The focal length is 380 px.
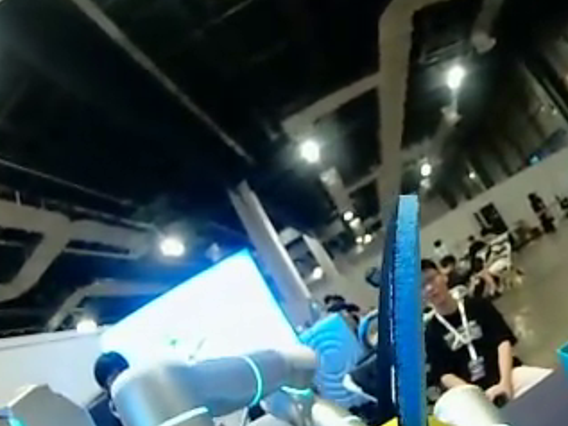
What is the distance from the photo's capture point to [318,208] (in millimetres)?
8062

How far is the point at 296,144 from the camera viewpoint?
288.09 inches

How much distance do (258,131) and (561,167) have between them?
5.966m

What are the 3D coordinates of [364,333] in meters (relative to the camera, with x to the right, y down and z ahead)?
(0.689, 1.065, 3.151)

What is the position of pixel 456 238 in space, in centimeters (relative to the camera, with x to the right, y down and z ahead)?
(335.9, 46.9, 685.6)

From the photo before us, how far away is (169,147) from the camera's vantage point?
6337 mm

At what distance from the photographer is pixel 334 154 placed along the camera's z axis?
25.604 ft

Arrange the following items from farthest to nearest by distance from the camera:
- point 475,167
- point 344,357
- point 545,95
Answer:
point 475,167, point 545,95, point 344,357

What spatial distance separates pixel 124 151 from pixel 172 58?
170.3 centimetres

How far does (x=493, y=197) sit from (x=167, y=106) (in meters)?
6.343

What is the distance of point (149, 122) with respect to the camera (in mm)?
5857

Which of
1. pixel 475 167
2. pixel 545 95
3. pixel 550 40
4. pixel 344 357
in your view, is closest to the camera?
pixel 344 357

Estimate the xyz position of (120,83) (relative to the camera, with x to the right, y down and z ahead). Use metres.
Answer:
(-2.626, -2.000, 5.187)

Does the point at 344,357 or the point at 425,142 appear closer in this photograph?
the point at 344,357

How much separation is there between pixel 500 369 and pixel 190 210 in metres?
6.815

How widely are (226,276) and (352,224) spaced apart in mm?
6072

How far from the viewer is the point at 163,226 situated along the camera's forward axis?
24.928 ft

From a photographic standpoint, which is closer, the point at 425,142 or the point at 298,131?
the point at 298,131

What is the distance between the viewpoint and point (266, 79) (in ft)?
19.954

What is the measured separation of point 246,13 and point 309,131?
276.7 cm

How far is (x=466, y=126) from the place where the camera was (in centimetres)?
751.8

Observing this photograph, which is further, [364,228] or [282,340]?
[364,228]

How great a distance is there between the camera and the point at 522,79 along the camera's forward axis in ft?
21.544
